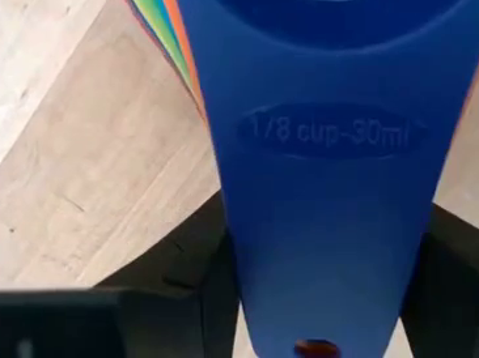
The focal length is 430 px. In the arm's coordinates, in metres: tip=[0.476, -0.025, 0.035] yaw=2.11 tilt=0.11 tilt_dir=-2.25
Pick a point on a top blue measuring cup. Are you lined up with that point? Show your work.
Top blue measuring cup: at (333, 136)
Spot straight below the gripper: (316, 200)
Gap right in the image: about -0.001 m
Gap up in the image: about 0.028 m
Image right, in the arm's axes = (cos(yaw), sin(yaw)) = (cos(2.11), sin(2.11)) = (-0.513, 0.858)
Image up, in the arm's axes = (-sin(yaw), cos(yaw)) = (-0.858, -0.513)
Move = gap right * image right + gap up * image up = -0.001 * (-0.513, 0.858) + 0.028 * (-0.858, -0.513) = (-0.024, -0.015) m
New position = tip + move = (0.476, -0.025) + (-0.024, -0.015) = (0.452, -0.040) m
Length of the move = sqrt((-0.024)^2 + (-0.015)^2) = 0.028 m
Lined up (within 0.02 m)? 0.028 >= 0.02, so no
